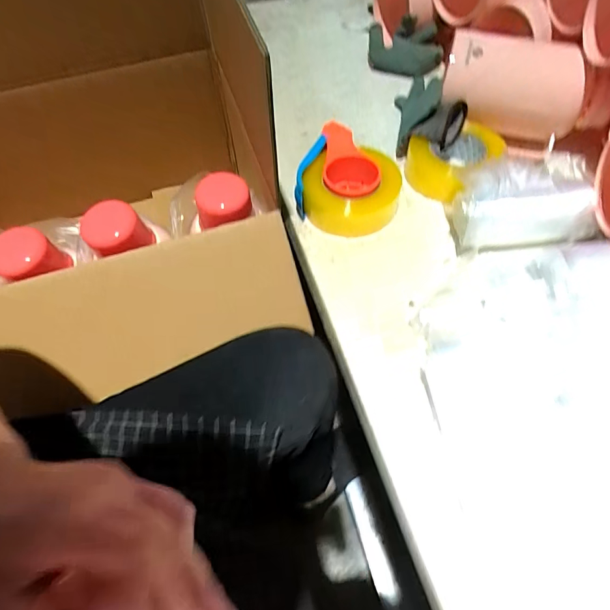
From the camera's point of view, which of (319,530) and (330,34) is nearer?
(330,34)

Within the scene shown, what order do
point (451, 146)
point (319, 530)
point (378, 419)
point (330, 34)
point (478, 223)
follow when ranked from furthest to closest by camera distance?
1. point (319, 530)
2. point (330, 34)
3. point (451, 146)
4. point (478, 223)
5. point (378, 419)

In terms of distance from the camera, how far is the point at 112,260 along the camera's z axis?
49.8 cm

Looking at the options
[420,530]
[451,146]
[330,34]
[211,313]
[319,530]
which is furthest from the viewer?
[319,530]

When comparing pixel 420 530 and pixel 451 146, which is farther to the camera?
pixel 451 146

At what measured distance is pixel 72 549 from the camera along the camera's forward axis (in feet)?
0.62

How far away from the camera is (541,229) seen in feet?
1.63

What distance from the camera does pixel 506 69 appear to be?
0.58 meters

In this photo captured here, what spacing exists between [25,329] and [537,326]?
62.4 cm

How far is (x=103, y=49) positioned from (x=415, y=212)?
49.6cm

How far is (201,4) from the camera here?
0.43m

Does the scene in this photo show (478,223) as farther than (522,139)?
No

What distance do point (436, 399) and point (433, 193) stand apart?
12.10 inches

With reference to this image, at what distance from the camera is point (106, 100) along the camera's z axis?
2.583ft

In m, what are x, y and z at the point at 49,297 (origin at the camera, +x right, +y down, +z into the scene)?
(-0.321, -0.009, 0.515)

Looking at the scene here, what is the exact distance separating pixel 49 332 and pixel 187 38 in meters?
0.44

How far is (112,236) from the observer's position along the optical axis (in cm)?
54.2

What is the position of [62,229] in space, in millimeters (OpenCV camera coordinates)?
(-396, -124, 668)

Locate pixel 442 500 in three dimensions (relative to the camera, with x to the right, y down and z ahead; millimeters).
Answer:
(130, 186, 389)

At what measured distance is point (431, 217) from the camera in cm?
56.6

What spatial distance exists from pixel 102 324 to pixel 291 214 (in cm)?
29.2

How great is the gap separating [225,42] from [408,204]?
32.7cm

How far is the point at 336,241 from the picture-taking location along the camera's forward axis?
1.803 ft
